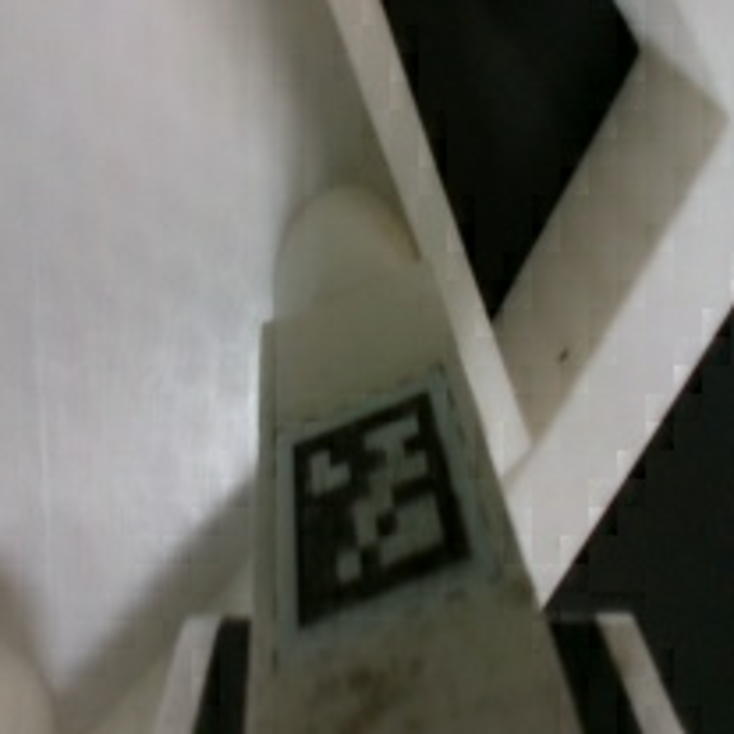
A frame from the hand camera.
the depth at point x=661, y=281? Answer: 11 centimeters
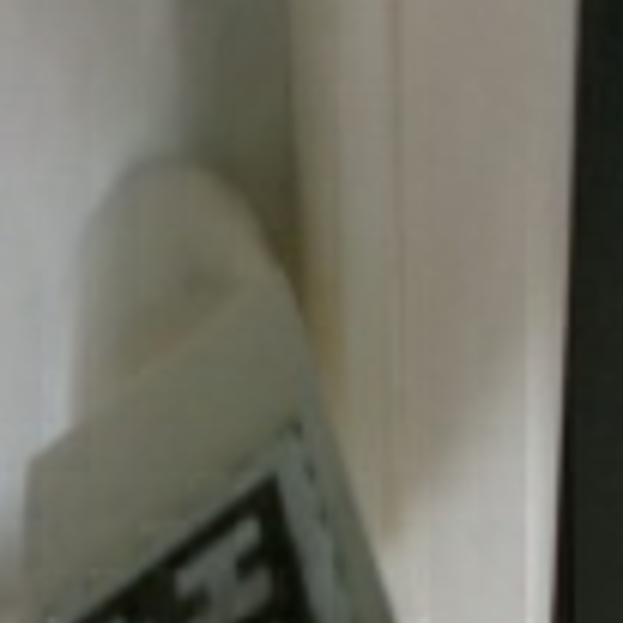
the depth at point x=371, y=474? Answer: 12 centimeters
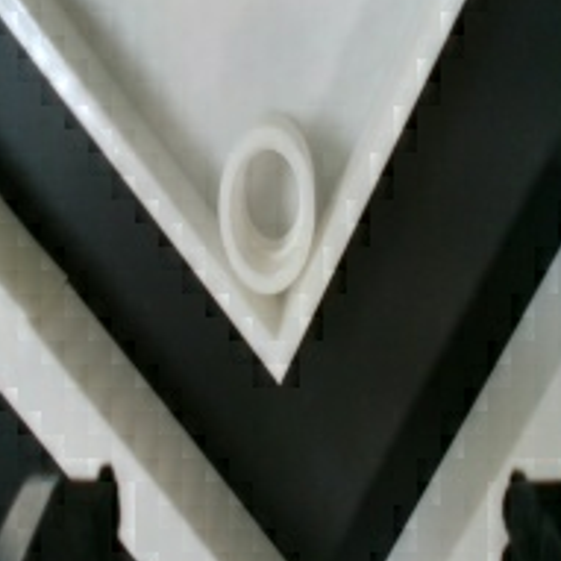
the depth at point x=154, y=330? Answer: 19 centimeters
